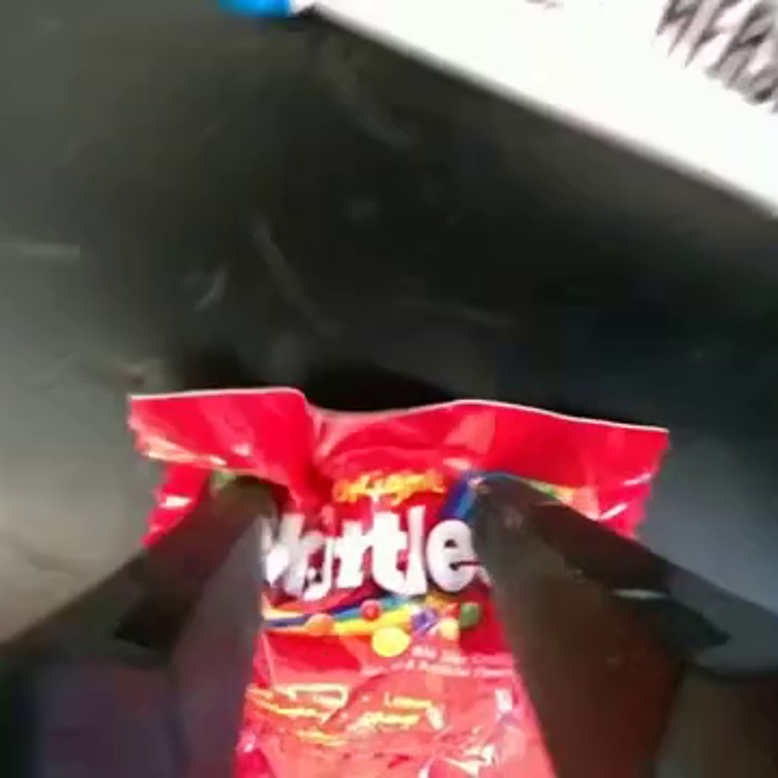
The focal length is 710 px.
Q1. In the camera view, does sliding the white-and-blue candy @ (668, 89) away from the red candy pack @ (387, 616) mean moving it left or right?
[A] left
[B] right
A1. B

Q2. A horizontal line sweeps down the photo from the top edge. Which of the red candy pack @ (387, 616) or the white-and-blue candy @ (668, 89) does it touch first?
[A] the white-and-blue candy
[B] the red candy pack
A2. A

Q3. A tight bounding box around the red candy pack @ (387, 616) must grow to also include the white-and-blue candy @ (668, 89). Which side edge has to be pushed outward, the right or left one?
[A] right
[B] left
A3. A

